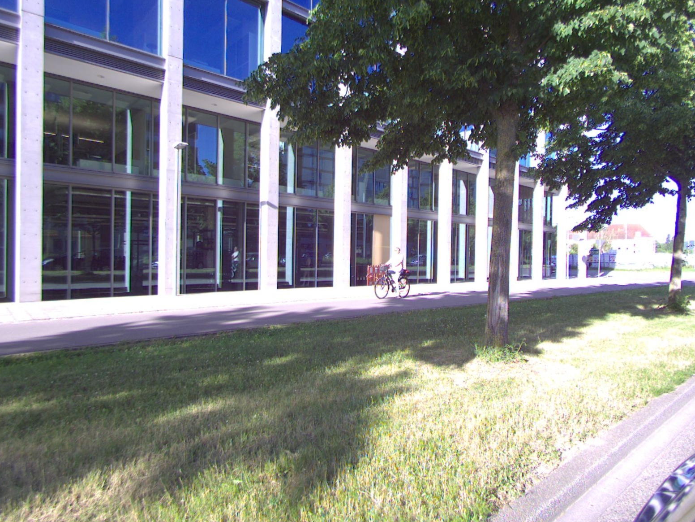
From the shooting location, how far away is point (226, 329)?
28.2ft

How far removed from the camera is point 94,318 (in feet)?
30.1

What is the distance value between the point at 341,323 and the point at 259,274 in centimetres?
735

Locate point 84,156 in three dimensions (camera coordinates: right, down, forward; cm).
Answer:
(-1525, -580, 2497)

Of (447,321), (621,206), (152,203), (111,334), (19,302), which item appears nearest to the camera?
(111,334)

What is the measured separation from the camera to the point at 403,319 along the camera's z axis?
33.3 feet

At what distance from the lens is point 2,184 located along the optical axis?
1237 centimetres

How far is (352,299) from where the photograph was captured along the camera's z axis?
549 inches

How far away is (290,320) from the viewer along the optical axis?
32.1ft

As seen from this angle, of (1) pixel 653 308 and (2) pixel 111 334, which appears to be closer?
(2) pixel 111 334

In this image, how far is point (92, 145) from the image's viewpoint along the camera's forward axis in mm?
23013

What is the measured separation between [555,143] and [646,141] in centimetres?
340

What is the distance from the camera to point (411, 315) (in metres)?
10.9

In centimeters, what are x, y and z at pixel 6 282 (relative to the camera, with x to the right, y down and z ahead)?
(-1087, 66, 1371)

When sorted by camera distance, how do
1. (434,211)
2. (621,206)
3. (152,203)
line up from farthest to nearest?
(434,211), (152,203), (621,206)

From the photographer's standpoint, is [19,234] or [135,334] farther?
[19,234]

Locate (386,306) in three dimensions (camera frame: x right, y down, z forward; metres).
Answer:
(1.08, 1.24, 12.54)

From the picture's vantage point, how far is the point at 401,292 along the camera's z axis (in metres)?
16.8

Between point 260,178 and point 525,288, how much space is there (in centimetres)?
1331

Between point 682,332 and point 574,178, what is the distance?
674 cm

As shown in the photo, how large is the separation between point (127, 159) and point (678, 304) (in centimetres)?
1850

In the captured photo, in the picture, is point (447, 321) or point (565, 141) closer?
point (447, 321)

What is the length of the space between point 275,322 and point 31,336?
4405mm
